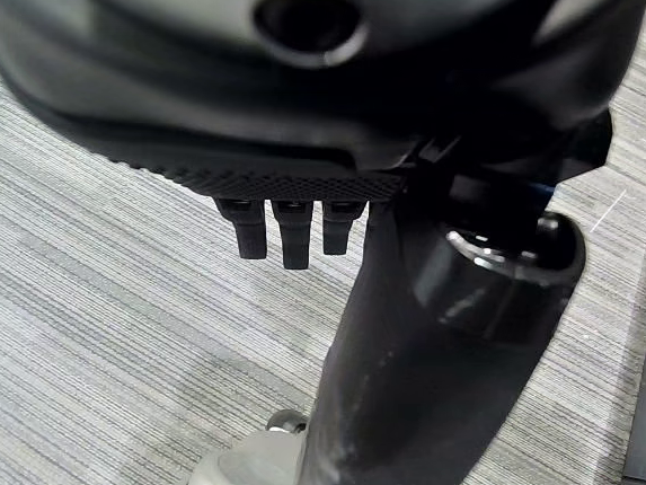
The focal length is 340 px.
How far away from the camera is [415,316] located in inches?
2.83

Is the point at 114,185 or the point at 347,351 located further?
the point at 114,185

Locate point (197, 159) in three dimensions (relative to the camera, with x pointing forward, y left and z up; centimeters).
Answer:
(6.8, 2.4, 1.6)

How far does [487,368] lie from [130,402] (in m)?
0.536

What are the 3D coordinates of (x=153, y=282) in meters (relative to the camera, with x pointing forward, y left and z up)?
(0.532, 0.262, -0.063)

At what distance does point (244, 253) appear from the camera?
0.181 m

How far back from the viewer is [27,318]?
0.487m

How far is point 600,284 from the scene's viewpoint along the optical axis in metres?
0.627

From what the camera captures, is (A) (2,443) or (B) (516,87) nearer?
(B) (516,87)

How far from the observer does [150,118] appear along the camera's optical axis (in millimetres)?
59

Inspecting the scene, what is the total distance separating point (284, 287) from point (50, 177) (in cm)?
42.5

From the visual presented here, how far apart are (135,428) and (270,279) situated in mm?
276

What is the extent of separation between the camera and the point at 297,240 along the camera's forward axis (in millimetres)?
203

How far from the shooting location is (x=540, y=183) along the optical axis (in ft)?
0.219

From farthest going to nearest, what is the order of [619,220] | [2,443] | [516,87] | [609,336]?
[619,220] > [609,336] > [2,443] > [516,87]

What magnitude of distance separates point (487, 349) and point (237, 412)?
494 millimetres

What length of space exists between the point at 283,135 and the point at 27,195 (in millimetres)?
682

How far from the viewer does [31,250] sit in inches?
20.66

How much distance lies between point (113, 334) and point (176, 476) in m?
0.216

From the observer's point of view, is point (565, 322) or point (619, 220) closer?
point (565, 322)

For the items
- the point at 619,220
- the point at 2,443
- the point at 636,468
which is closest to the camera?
the point at 2,443

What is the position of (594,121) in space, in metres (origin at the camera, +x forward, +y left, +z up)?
(0.061, -0.048, 0.021)

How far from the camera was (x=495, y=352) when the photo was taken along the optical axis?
67 millimetres
